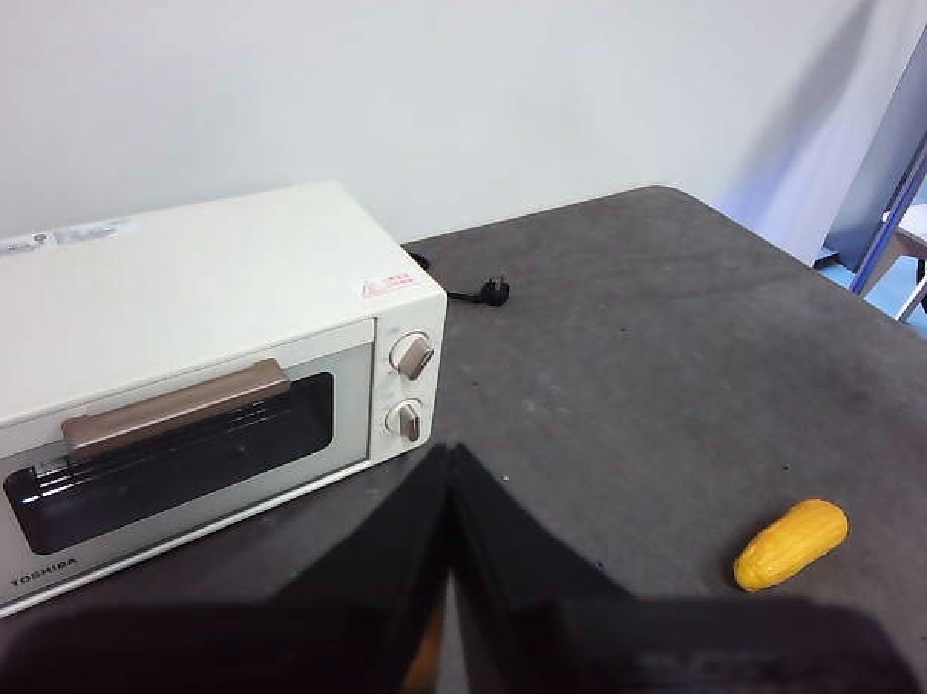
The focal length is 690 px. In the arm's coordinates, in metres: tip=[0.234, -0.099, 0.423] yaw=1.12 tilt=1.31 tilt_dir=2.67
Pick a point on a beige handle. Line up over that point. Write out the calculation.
Beige handle: pixel (91, 434)
Going straight down, the gripper lands: below the picture
Gap right in the picture ≈ -0.194 m
Gap up in the picture ≈ 0.206 m
Picture right, in the arm's axes = (cos(yaw), sin(yaw)) = (cos(1.12), sin(1.12)) = (0.436, 0.900)
Picture up, in the arm's axes = (-sin(yaw), cos(yaw)) = (-0.900, 0.436)
Move = gap right × picture right + gap up × picture up = -0.194 × (0.436, 0.900) + 0.206 × (-0.900, 0.436) = (-0.270, -0.085) m
Target = tip + move = (0.234, -0.099) + (-0.270, -0.085) = (-0.036, -0.184) m
Distance to move = √((-0.270)² + (-0.085)²) = 0.283 m
Lined up already (within 0.02 m)? 0.283 ≥ 0.02, so no
